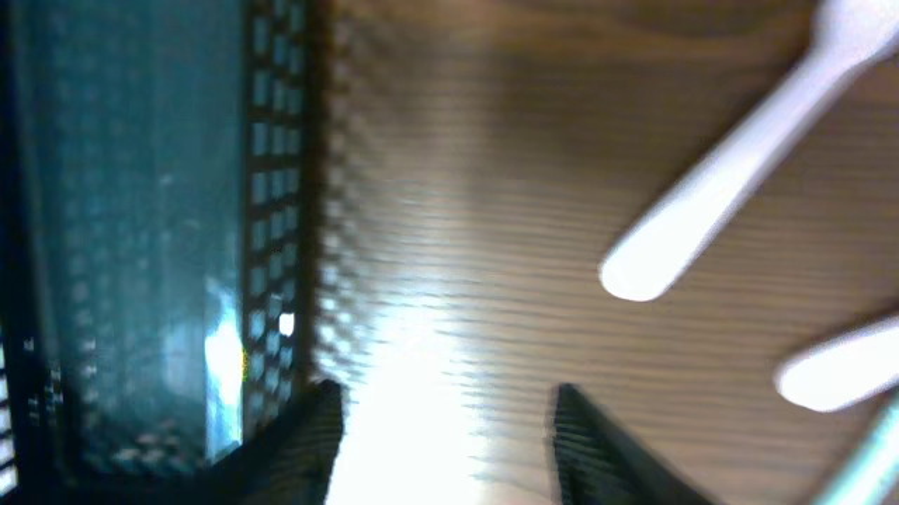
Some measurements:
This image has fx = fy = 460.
Forward distance along the gripper's axis, fingertips to the white spoon at [857, 25]?
Answer:
0.097 m
Would a 0.1 m advance of the TCP along its approach vector fall short of the white utensil at [844, 371]? (yes/no)
Answer:
no
How far to the left or right of where the gripper is pointing is the white spoon at [857, 25]?
Answer:
0.136 m right
Lateral shift needed to align the end effector with the white utensil at [844, 371]?
Answer:
0.155 m right
In the picture from the camera on the wrist, what's the up/down difference between the white spoon at [857, 25] and the gripper's direction line?
Answer:
0.077 m up
